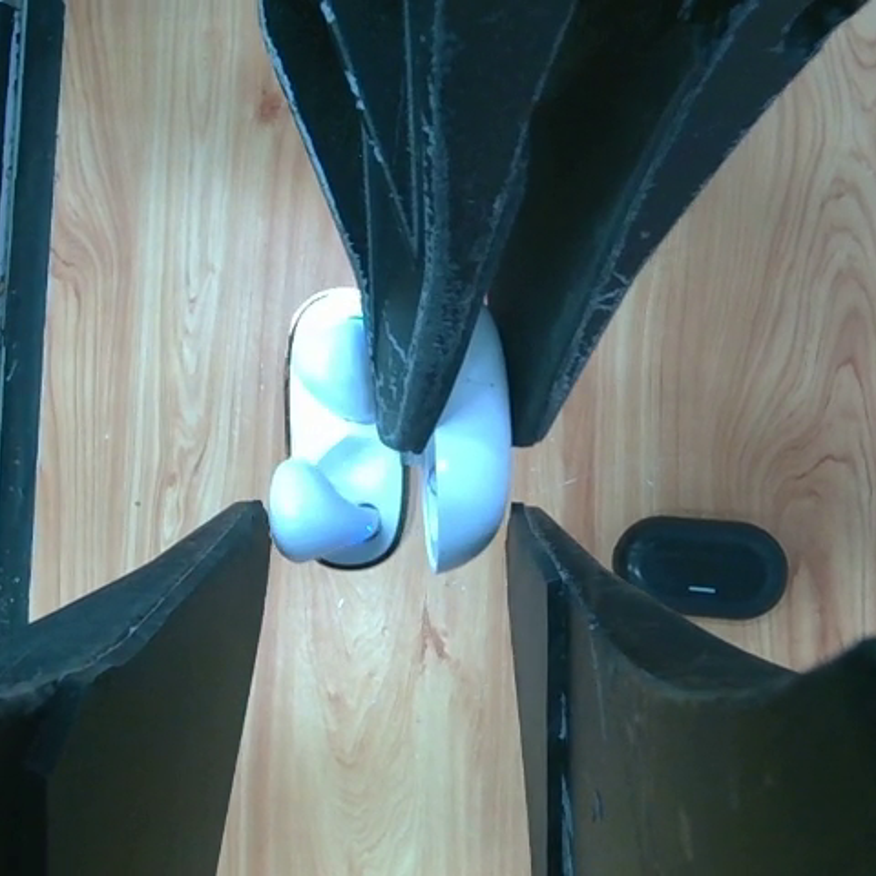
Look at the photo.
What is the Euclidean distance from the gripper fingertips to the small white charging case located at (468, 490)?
About 29 mm from the small white charging case located at (468, 490).
